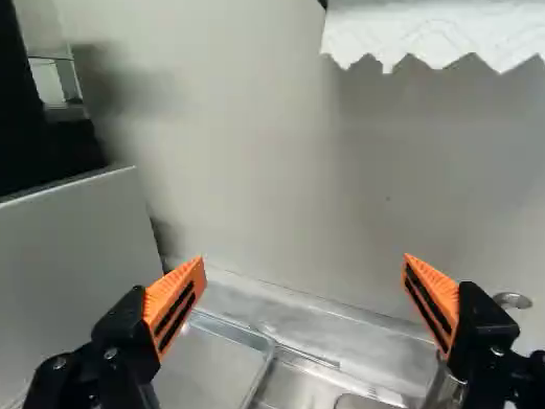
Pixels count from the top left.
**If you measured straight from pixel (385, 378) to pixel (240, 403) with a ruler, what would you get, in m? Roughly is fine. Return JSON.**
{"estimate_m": 0.23}

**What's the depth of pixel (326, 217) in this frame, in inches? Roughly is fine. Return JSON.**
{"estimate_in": 15}

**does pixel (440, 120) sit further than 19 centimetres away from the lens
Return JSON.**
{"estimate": true}

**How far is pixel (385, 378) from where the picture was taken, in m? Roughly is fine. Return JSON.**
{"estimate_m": 0.39}

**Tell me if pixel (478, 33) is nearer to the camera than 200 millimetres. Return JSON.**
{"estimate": true}

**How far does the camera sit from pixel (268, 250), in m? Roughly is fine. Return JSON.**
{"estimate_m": 0.45}

